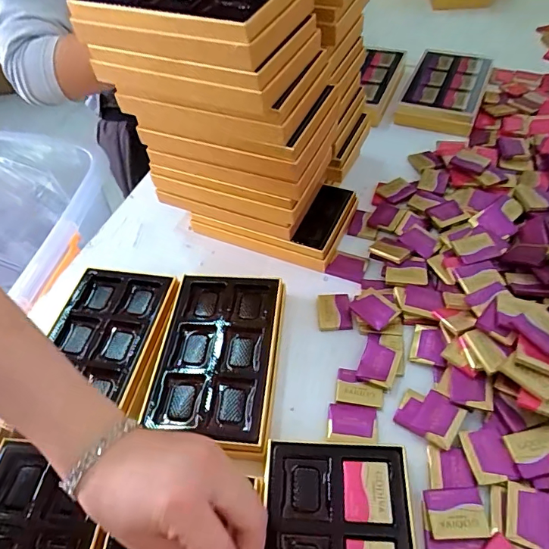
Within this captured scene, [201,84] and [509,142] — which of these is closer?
[201,84]

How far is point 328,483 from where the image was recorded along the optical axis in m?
0.31

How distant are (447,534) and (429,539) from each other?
0.01 metres

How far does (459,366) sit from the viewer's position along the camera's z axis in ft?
1.21

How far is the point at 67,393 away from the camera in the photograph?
28.4 cm

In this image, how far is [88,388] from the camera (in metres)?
0.29

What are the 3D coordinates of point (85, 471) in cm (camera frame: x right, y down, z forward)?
(-10.9, 11.4, 25.2)

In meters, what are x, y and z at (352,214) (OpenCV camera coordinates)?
(0.091, -0.070, 0.509)

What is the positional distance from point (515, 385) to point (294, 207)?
9.53 inches

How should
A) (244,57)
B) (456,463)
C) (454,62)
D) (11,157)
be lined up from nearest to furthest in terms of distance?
(244,57) < (456,463) < (454,62) < (11,157)

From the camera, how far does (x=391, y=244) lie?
471 millimetres

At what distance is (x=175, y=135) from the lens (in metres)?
0.41

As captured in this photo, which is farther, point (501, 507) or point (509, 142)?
point (509, 142)

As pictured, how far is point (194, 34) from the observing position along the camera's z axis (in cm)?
30.7

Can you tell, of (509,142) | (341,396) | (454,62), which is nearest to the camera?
(341,396)

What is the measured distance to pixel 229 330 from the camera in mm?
404

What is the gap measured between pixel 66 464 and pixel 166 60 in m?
0.29

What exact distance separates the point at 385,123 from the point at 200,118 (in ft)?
1.16

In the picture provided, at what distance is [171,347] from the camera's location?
0.40 meters

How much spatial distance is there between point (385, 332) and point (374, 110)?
355mm

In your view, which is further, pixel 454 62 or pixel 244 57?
pixel 454 62

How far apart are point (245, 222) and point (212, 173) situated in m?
0.07

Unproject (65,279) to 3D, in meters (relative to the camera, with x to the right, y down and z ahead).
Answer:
(-0.244, 0.006, 0.510)
